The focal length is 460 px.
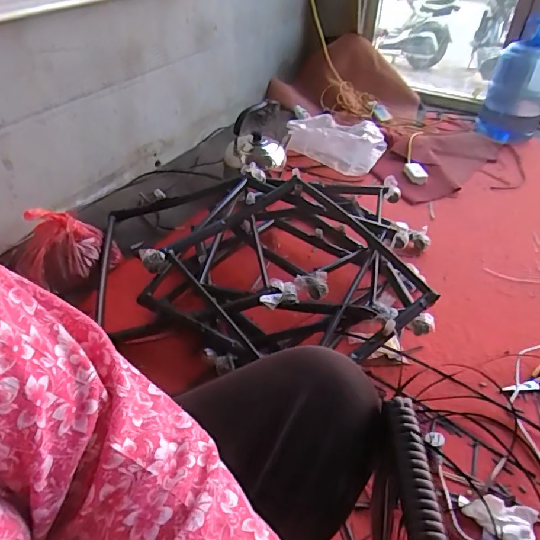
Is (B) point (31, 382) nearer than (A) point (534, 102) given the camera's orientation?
Yes

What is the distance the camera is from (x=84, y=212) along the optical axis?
1.439 metres

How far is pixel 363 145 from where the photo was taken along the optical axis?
1782 millimetres

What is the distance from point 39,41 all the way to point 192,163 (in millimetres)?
666

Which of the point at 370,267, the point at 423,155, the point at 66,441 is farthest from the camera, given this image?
the point at 423,155

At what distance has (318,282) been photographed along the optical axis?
1105 millimetres

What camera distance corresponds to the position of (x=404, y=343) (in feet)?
3.582

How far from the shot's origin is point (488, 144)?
1.889 meters

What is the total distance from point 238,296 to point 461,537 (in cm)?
62.6

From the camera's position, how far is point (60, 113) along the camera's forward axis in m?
1.313

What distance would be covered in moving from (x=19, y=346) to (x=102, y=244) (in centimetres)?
110.3

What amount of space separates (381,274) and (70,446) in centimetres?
102.2

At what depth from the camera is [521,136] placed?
2.015m

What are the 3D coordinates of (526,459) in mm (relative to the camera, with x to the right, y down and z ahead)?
(495, 366, 880)

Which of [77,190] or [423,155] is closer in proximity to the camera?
[77,190]

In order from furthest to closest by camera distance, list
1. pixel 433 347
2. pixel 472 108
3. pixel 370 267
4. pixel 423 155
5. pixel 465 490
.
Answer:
1. pixel 472 108
2. pixel 423 155
3. pixel 370 267
4. pixel 433 347
5. pixel 465 490

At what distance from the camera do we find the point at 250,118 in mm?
2128

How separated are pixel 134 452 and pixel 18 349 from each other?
0.300ft

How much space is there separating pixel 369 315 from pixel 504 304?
45.6cm

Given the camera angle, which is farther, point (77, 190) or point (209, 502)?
point (77, 190)

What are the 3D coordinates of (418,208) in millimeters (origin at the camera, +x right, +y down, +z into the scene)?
(512, -213, 1569)

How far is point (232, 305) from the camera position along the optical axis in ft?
3.466

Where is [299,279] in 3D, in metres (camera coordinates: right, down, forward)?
(0.071, 0.022, 1.106)
